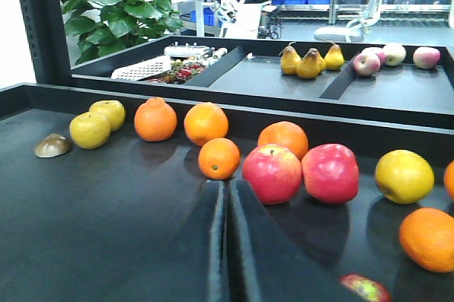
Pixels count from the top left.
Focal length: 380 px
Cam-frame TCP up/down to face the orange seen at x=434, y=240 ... down
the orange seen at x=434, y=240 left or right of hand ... right
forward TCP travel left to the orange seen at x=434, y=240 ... 253 millimeters
